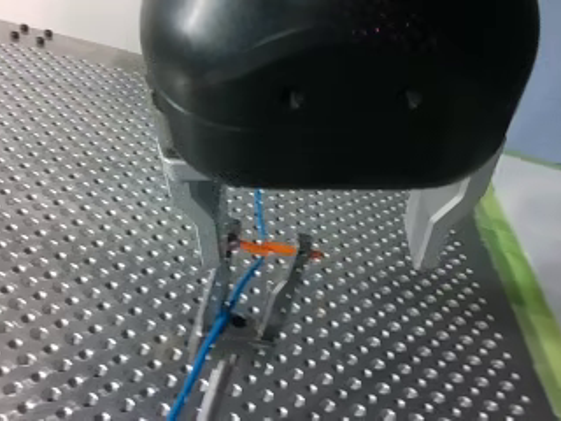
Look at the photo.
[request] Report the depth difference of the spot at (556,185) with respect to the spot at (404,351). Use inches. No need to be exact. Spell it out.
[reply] Thirteen inches.
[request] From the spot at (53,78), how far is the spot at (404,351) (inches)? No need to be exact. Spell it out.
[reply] Eighteen inches.
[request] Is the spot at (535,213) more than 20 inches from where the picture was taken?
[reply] Yes.
